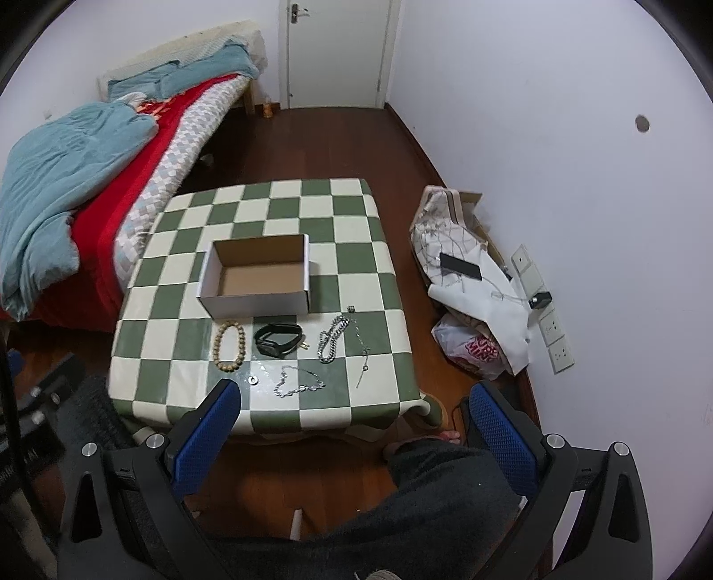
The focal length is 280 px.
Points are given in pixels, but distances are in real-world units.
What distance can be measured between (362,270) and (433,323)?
1.861ft

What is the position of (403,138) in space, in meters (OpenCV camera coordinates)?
(0.367, -1.249, 1.792)

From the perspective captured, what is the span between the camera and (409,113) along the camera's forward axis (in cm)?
164.5

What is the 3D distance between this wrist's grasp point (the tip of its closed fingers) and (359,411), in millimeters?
291

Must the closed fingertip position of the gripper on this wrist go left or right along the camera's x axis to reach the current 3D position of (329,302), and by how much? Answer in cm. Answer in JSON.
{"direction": "left", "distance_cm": 4.6}

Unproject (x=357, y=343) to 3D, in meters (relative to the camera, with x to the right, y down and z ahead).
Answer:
(0.005, 0.066, 0.449)

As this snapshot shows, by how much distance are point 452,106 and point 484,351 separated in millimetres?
1213

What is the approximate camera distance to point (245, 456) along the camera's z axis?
0.691m

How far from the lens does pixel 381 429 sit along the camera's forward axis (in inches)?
17.45

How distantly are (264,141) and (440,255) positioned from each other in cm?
153.5

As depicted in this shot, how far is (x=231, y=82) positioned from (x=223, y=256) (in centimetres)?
160.3

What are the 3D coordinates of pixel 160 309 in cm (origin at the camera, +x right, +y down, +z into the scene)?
(-37.9, 1.2, 44.0)

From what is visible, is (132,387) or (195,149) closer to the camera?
(132,387)

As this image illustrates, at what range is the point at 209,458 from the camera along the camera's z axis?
7.4cm

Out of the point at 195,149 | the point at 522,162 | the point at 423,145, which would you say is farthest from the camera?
the point at 423,145

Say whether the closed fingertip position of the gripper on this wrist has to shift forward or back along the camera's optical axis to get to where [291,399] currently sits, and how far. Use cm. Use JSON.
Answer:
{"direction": "forward", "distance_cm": 26.2}

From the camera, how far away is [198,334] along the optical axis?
426mm

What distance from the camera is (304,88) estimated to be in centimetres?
183.3

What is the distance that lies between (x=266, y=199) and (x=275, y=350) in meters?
0.391

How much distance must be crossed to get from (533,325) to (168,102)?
2258 mm

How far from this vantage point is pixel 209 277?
0.429 meters

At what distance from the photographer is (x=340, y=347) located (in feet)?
1.450

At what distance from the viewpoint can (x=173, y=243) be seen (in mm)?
526

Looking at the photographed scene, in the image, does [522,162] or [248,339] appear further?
[522,162]

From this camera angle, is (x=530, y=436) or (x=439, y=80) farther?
(x=439, y=80)

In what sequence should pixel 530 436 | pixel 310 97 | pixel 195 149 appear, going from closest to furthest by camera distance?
1. pixel 530 436
2. pixel 195 149
3. pixel 310 97

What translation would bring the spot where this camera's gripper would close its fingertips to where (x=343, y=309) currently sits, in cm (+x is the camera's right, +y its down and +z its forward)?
(-2.1, -2.5, 34.9)
